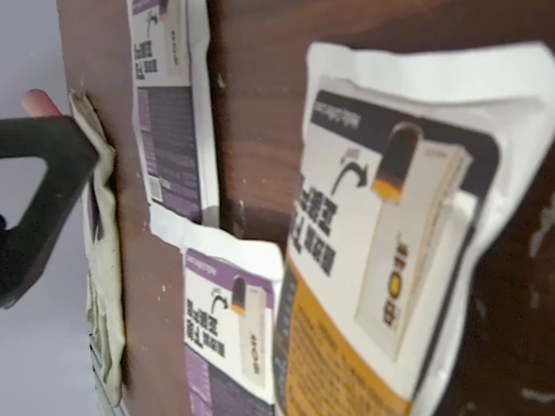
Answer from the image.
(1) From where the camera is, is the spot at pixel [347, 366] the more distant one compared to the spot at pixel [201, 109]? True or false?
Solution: false
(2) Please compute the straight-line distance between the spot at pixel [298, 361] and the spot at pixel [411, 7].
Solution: It comes to 80 mm.
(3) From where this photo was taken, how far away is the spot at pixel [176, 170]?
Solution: 251 mm or so.
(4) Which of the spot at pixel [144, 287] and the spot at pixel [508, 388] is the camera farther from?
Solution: The spot at pixel [144, 287] is more distant.
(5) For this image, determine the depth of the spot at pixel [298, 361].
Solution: 124 mm.
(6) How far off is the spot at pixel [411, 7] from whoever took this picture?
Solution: Roughly 112 mm.
